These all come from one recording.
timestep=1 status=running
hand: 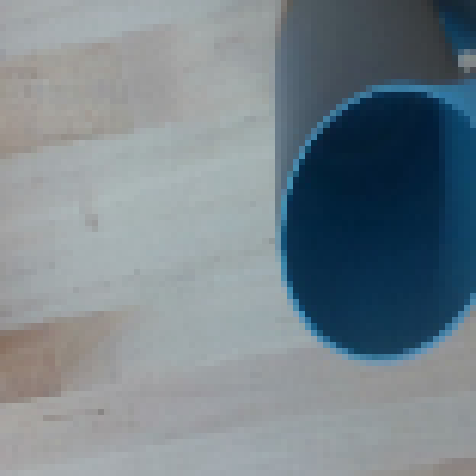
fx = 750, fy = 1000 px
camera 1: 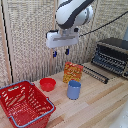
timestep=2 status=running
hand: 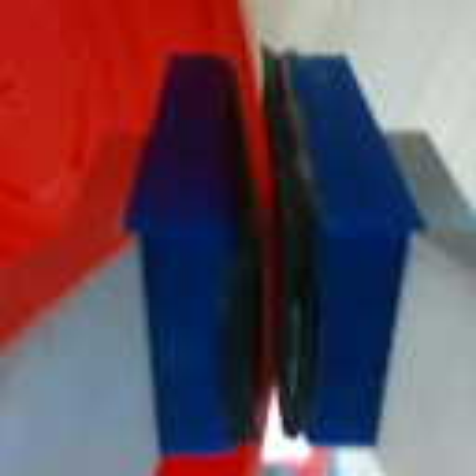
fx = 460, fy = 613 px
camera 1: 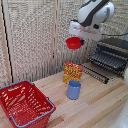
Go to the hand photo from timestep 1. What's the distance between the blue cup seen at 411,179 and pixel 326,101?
Going straight from the blue cup seen at 411,179 to pixel 326,101 covers 3.7 inches.
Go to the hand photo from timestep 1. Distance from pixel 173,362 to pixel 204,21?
Straight-line distance, pixel 204,21 to pixel 173,362: 5.7 inches.
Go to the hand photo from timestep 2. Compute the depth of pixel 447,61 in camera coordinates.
The estimated depth of pixel 447,61 from the camera is 12.6 inches.
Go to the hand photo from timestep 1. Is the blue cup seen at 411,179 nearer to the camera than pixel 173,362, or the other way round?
In the comparison between pixel 173,362 and the blue cup seen at 411,179, the closer to the camera is the blue cup seen at 411,179.
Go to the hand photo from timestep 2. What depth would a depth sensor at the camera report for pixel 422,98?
The z-distance from the camera to pixel 422,98 is 12.9 inches.
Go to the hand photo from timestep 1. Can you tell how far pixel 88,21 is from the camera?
The distance from the camera to pixel 88,21 is 12.8 inches.
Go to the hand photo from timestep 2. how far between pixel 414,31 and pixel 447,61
From pixel 414,31 to pixel 447,61 it is 1.1 inches.
